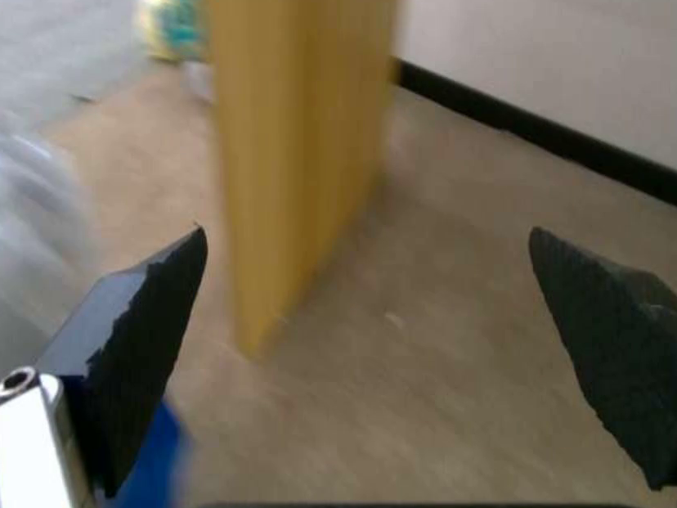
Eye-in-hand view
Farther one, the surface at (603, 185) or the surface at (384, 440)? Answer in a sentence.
Between the surface at (384, 440) and the surface at (603, 185), the one that lies farther from the camera is the surface at (603, 185).

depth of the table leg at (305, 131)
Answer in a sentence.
The table leg at (305, 131) lies at roughly 0.444 meters from the camera.

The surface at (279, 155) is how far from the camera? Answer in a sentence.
The photo places the surface at (279, 155) at a depth of 0.409 meters.

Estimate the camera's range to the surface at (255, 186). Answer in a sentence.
The photo places the surface at (255, 186) at a depth of 0.387 meters.

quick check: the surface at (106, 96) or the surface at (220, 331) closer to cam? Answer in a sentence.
Looking at the surface at (106, 96) and the surface at (220, 331), what sits nearer the lens is the surface at (220, 331).

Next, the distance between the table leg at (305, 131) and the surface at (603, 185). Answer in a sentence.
A straight line from the table leg at (305, 131) to the surface at (603, 185) would be 0.657 meters long.

